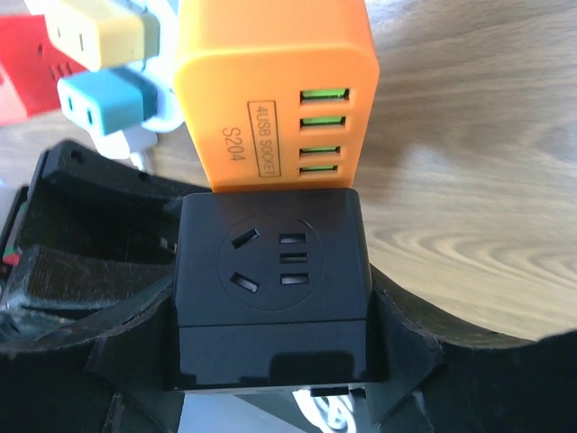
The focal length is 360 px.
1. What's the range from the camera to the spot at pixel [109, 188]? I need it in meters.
0.176 m
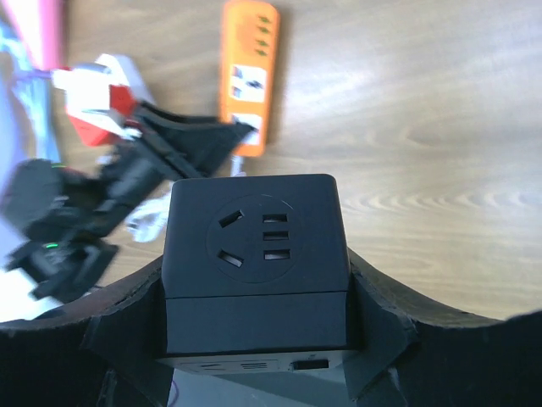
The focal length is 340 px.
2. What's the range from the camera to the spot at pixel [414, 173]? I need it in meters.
0.347 m
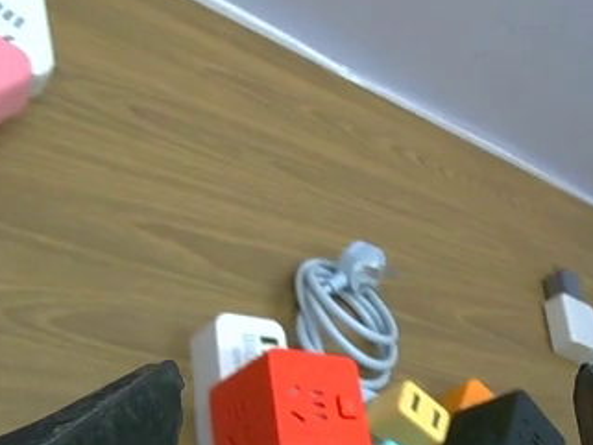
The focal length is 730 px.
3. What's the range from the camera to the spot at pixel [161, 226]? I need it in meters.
0.480 m
